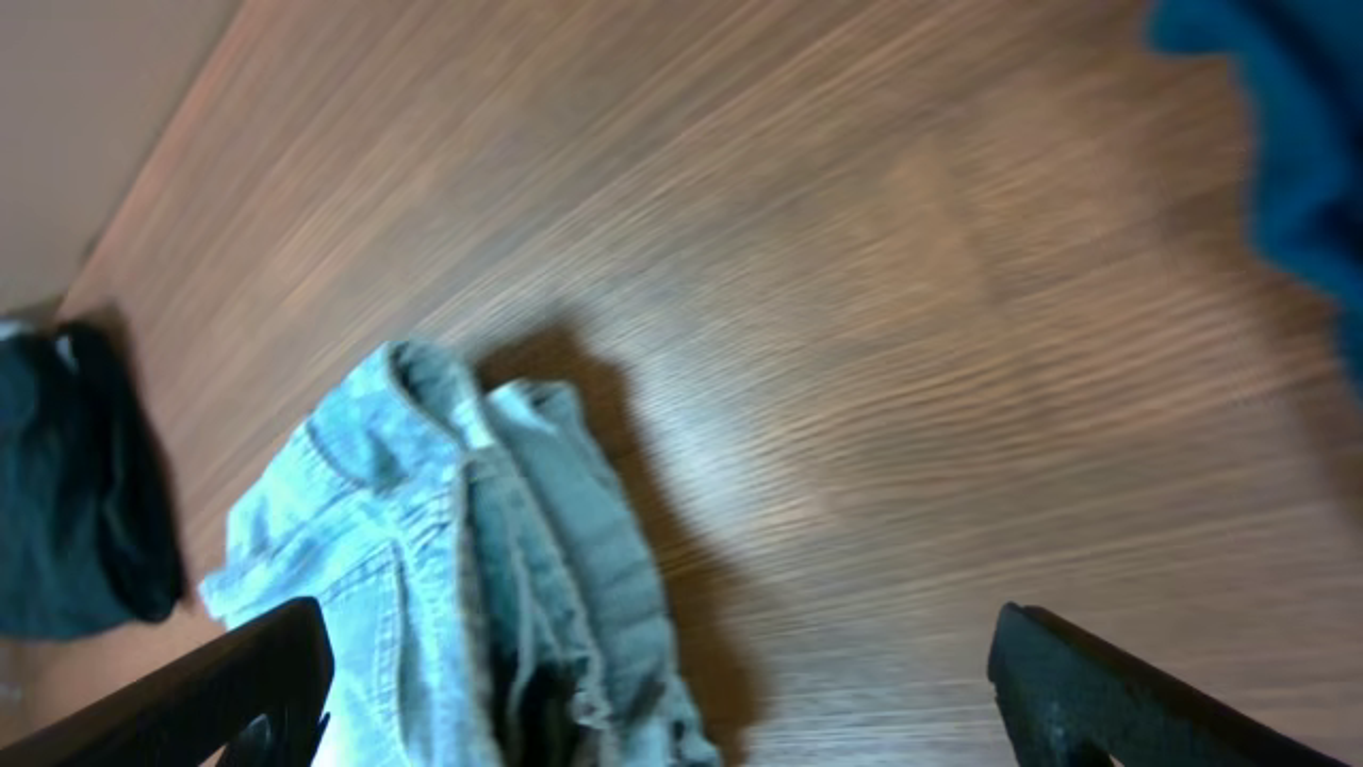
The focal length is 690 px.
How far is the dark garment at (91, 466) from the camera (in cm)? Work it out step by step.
Physical size: about 23.3 cm
Edges: (91, 329), (91, 633)
Size in pixels = 633 - 329 = 304 px
Depth = focal length * physical size / size in pixels = 690 * 23.3 / 304 = 52.9 cm
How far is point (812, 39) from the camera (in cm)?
22.3
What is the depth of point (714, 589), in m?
0.262
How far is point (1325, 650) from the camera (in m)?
0.169
